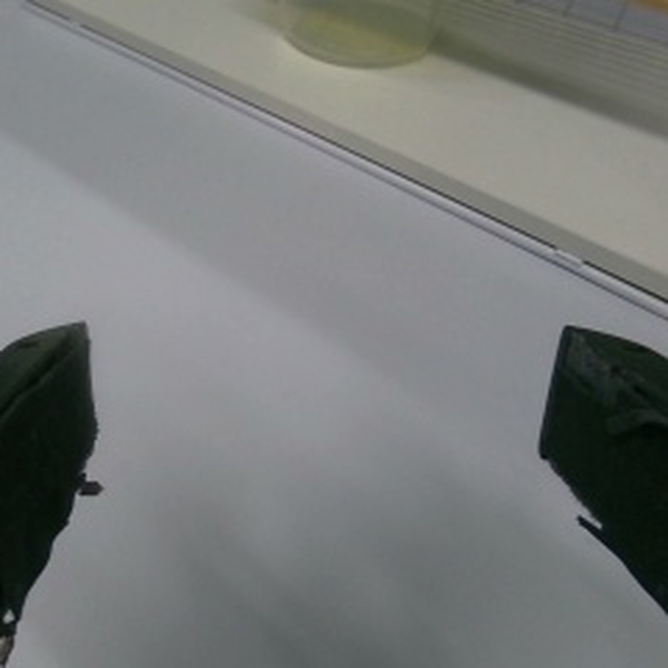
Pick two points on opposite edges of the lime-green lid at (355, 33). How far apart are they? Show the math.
True span ≈ 7.4 cm
Endpoints: (285, 33), (432, 33)
Span in pixels = 432 − 285 = 147 px
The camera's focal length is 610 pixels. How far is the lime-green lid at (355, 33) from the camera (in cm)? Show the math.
Depth = focal length × true span ÷ span in pixels = 610 × 7.4 ÷ 147 = 30.7 cm
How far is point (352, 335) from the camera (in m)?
0.202
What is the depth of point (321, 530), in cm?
16.1
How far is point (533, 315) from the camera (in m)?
0.207
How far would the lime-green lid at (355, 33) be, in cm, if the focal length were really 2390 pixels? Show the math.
Depth = focal length × true span ÷ span in pixels = 2390 × 7.4 ÷ 147 = 120.3 cm
